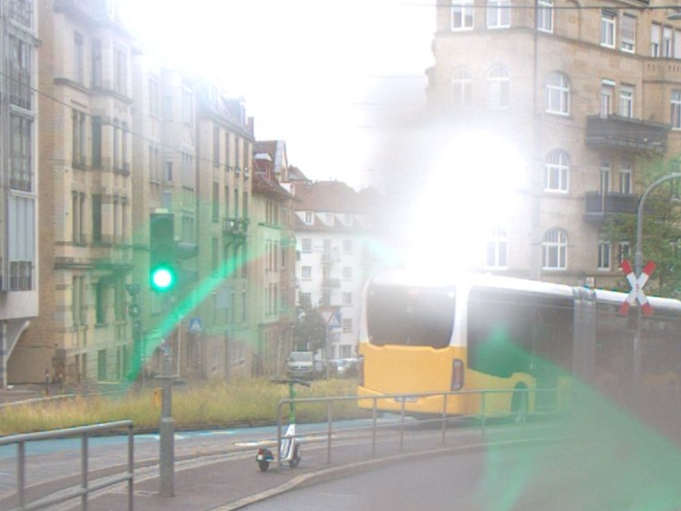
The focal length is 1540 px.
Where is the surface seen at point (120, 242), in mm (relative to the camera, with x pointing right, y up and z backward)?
(-9938, 562, -69556)

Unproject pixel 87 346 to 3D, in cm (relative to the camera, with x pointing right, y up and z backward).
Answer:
(-1103, -379, -6704)

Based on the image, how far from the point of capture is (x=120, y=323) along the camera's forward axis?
73.4 meters

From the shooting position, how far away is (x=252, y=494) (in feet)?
57.4

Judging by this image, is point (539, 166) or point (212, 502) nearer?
point (212, 502)

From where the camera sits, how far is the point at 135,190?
7887 cm

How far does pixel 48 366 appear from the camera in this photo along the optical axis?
209ft

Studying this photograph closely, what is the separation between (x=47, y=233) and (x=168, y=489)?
48.2 m

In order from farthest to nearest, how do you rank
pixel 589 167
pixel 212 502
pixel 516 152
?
pixel 589 167, pixel 516 152, pixel 212 502

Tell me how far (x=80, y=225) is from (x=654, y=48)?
3019 cm

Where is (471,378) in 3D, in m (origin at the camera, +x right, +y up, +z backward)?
(2.79, -2.51, -33.14)

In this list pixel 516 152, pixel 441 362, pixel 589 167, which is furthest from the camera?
pixel 589 167

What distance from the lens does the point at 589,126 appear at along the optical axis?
7182cm

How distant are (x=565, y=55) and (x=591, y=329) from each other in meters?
32.7

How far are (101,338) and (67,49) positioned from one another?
12744mm

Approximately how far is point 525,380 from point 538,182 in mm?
27429

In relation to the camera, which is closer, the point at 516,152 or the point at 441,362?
the point at 441,362

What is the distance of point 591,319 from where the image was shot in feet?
130

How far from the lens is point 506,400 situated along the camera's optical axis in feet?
114

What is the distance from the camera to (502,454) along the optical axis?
2729cm

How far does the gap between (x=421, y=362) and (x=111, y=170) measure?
3718cm

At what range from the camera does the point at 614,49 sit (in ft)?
244

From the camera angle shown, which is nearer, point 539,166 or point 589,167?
point 539,166
